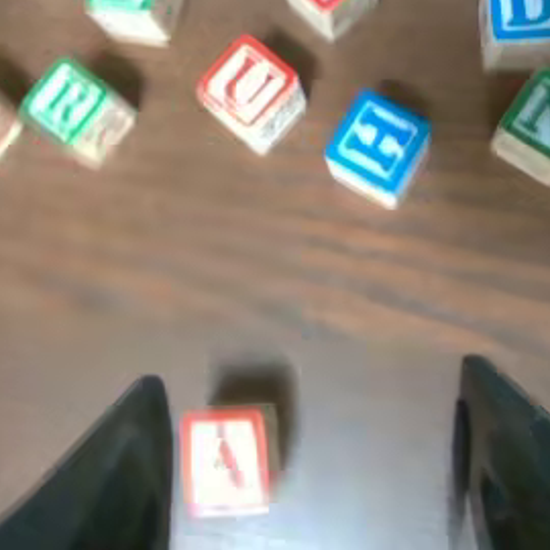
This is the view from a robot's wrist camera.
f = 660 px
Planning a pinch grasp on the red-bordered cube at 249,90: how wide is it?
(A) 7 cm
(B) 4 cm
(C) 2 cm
B
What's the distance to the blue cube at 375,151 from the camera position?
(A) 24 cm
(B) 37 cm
A
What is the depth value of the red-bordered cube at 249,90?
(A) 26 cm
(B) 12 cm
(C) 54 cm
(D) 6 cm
A
